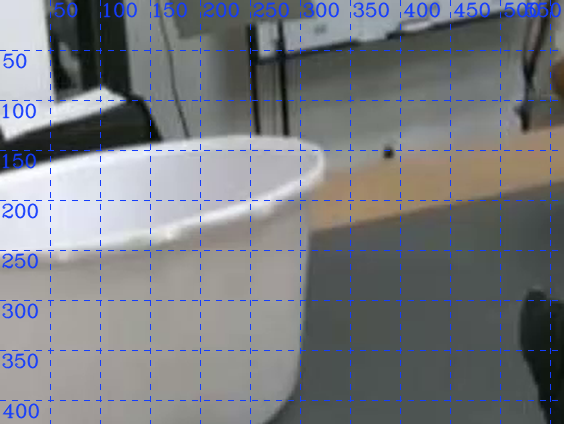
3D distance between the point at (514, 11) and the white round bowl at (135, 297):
3.31 meters
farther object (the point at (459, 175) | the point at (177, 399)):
the point at (459, 175)
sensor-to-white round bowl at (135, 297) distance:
0.28 meters
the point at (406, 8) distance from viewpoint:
3.15 meters
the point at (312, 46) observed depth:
3.04 meters
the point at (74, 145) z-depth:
0.71 meters
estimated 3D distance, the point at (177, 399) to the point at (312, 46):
2.80 meters
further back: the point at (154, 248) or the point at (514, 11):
the point at (514, 11)
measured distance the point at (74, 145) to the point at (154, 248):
0.47 meters
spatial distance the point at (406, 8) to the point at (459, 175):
2.43 meters
